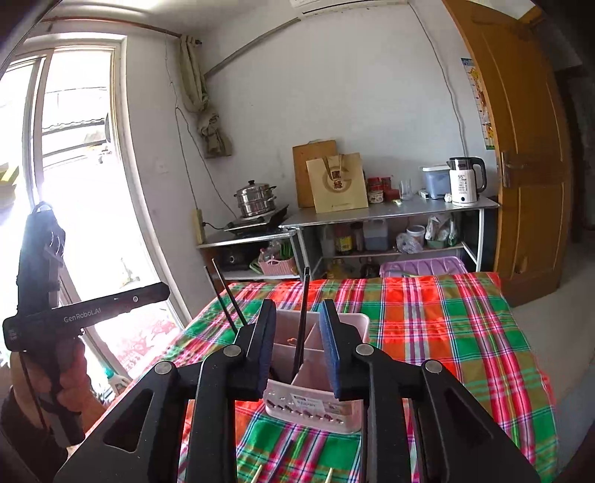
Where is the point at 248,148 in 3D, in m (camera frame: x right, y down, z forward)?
(-0.361, -0.771, 1.604)

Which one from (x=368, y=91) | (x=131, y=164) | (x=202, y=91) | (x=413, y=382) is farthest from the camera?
(x=202, y=91)

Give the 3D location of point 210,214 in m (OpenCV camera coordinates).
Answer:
(-0.630, -0.257, 1.594)

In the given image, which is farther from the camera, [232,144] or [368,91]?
[232,144]

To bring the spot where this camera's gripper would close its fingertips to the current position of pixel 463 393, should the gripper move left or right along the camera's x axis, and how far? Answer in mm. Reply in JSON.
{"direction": "right", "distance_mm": 53}

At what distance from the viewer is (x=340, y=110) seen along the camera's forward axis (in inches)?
51.29

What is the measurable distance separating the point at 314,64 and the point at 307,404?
1.766 m

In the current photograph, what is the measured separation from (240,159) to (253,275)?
0.900m

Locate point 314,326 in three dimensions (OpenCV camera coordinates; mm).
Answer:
(24, 100, 286)

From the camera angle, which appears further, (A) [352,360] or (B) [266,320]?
(B) [266,320]

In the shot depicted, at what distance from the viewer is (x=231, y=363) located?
2.77 inches

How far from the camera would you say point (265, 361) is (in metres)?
0.080

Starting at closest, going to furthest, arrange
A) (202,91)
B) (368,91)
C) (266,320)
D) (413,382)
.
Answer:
1. (413,382)
2. (266,320)
3. (368,91)
4. (202,91)

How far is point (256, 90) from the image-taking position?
139.9 cm

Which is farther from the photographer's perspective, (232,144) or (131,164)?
(232,144)

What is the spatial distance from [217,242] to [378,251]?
1.045m

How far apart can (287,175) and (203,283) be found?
3.201 feet

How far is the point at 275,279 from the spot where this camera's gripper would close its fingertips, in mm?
1273

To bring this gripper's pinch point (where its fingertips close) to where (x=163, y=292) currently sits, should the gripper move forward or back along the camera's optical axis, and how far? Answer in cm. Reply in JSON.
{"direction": "forward", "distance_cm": 6.3}

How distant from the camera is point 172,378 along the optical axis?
0.061 m

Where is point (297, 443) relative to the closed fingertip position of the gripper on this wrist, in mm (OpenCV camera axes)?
(1, 221, 93)

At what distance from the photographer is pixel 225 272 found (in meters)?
1.579

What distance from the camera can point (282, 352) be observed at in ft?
0.877

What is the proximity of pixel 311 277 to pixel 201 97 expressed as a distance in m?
1.497

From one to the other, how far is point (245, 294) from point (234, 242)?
75.0 cm

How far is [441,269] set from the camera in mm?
1136

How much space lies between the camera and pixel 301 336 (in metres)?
0.231
